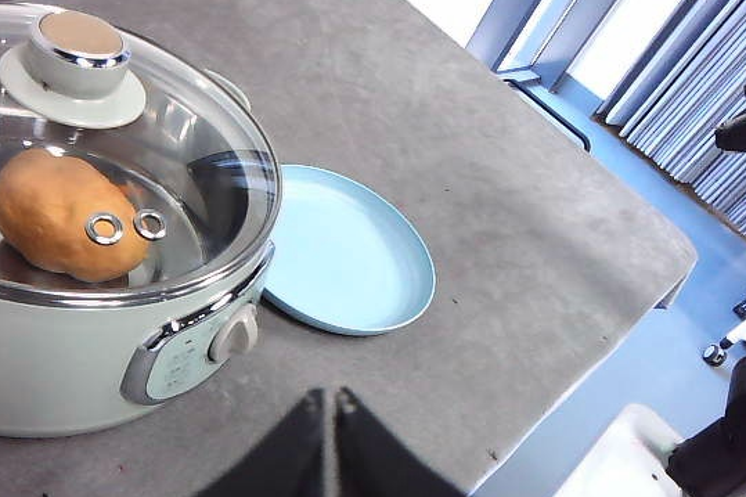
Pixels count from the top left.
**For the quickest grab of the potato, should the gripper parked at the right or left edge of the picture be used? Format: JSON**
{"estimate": "left"}

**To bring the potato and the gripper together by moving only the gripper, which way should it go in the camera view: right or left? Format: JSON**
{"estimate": "left"}

